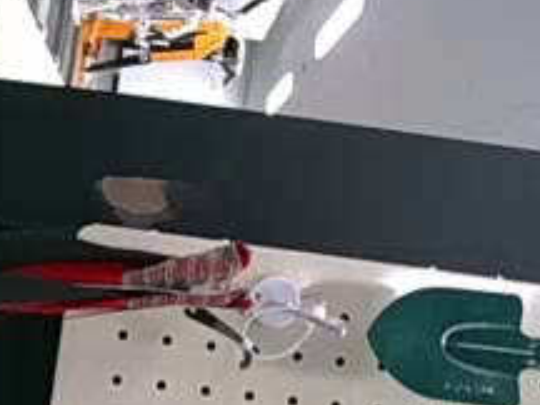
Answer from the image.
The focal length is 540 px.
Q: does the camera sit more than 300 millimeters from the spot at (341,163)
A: Yes.
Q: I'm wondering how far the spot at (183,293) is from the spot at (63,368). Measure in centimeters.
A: Approximately 14.6 centimeters.
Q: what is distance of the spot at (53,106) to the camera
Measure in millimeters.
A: Approximately 387 millimeters.
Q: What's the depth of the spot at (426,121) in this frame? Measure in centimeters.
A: Approximately 212.9 centimeters.
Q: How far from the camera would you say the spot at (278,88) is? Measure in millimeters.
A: Approximately 2823 millimeters.
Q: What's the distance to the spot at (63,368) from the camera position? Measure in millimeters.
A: Approximately 328 millimeters.
